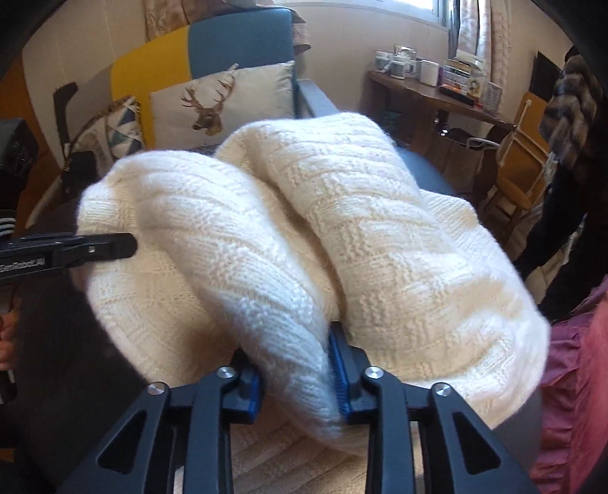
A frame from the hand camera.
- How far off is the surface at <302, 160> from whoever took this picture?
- 0.12 m
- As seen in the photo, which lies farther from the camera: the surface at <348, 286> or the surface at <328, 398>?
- the surface at <348, 286>
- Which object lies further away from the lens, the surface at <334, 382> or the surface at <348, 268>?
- the surface at <348, 268>
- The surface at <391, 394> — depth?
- 0.06 m
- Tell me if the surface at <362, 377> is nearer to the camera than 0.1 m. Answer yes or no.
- yes
